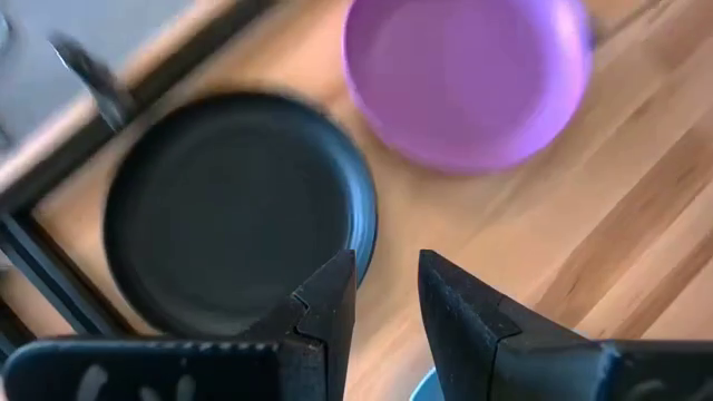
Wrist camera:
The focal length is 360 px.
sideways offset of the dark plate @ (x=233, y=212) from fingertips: left: 109 mm
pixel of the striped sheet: no striped sheet visible
